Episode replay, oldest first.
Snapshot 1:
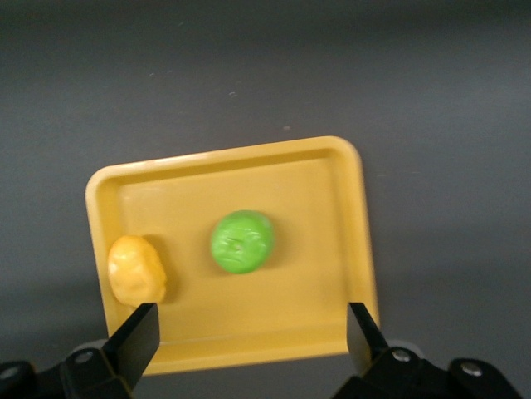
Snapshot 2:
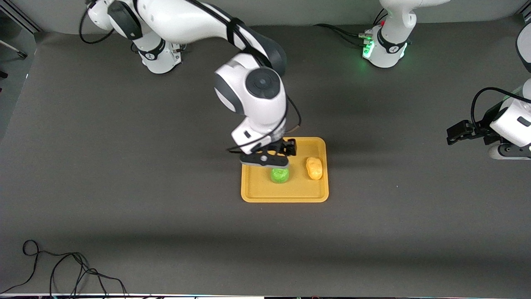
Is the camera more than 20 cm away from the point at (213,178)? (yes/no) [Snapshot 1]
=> Yes
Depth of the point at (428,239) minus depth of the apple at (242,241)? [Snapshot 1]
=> ~5.8 cm
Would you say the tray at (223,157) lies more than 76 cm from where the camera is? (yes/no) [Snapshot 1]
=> No
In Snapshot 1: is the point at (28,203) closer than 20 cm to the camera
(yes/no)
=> No
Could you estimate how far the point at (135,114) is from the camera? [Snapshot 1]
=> ~40.5 cm
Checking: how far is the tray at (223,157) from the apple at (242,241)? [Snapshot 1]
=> ~10.2 cm
